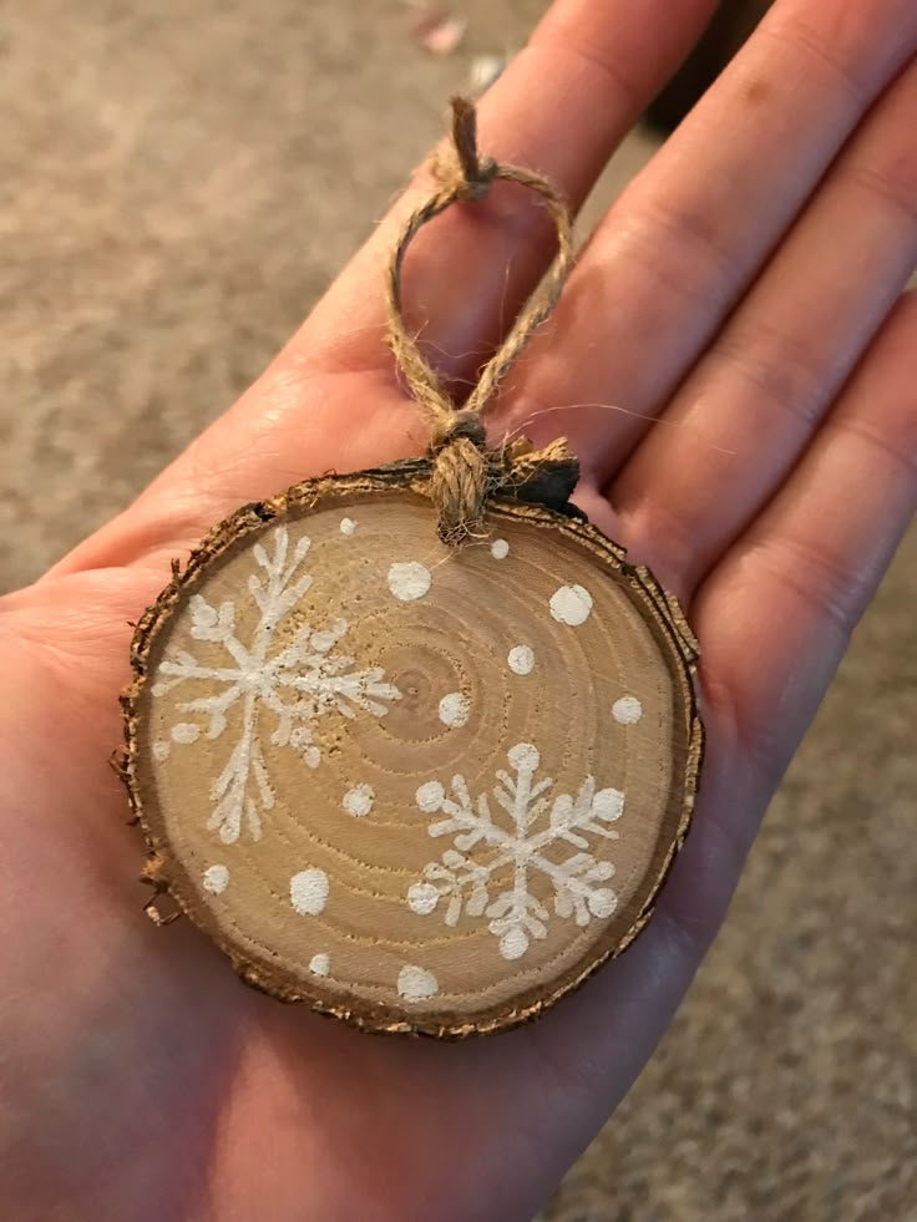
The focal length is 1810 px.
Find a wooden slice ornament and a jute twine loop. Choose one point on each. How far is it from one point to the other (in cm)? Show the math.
Wooden slice ornament: pixel (415, 720), depth ≈ 20.6 cm
Jute twine loop: pixel (424, 381), depth ≈ 22.4 cm
Difference across the image ≈ 4.1 cm
Depth difference = 22.4 - 20.6 = 1.8 cm
Distance = √(difference across the image² + depth difference²) = √(4.1² + 1.8²) = 4.5 cm
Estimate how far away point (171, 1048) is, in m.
0.207
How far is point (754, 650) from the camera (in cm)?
23.1
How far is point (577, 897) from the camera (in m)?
0.203
